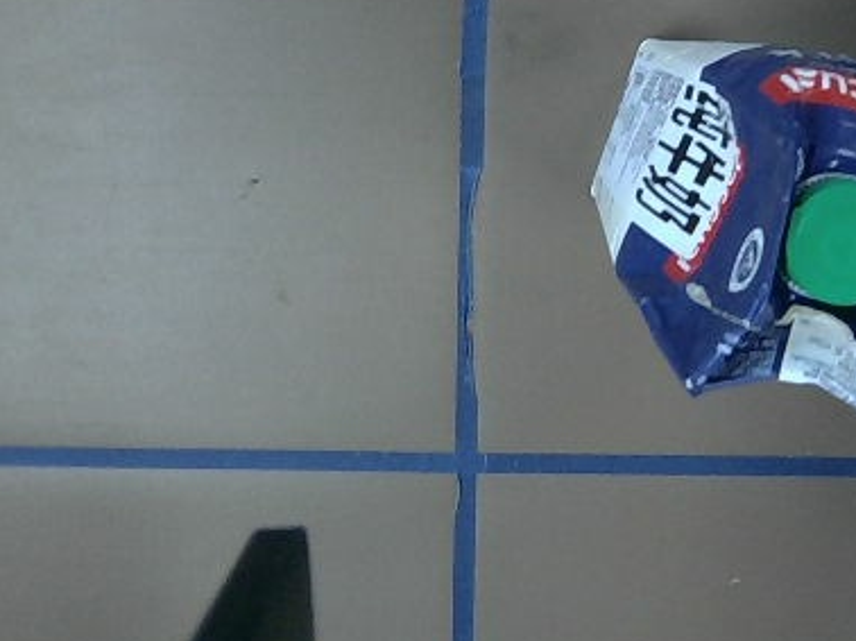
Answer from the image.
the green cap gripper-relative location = 64 millimeters to the right, 24 millimeters up, 103 millimeters forward
